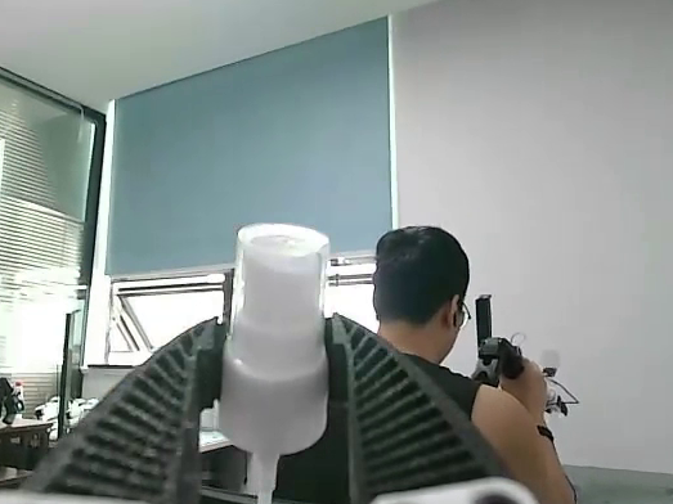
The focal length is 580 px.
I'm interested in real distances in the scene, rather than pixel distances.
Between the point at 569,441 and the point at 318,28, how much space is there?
1881 millimetres

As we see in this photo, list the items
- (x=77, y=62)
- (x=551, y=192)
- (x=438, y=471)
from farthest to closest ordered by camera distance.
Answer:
1. (x=77, y=62)
2. (x=551, y=192)
3. (x=438, y=471)

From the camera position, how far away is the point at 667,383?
71.50 inches

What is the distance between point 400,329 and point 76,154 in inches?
106.03

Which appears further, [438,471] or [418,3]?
[418,3]

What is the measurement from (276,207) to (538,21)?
1286mm

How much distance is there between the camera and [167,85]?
3030 mm

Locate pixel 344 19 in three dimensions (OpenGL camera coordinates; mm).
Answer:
(33, 995, -2467)

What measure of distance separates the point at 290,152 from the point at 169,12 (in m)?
0.789

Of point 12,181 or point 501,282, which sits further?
point 12,181

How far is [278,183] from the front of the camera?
2626mm

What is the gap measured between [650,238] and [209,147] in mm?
1942

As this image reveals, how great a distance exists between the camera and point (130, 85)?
9.844 feet

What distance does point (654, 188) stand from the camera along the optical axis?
6.191 feet

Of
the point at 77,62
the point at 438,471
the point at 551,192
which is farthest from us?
the point at 77,62

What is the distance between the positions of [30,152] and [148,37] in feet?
2.988

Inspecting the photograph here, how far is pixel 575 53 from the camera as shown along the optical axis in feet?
6.681

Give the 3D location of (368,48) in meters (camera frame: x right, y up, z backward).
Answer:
(0.137, 0.869, -2.459)

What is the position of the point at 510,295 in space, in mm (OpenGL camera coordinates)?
(601, -148, -2069)

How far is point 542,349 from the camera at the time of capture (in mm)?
2004

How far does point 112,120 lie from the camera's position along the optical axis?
320.1 cm

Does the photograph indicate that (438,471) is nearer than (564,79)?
Yes

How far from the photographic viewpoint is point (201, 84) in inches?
114.83
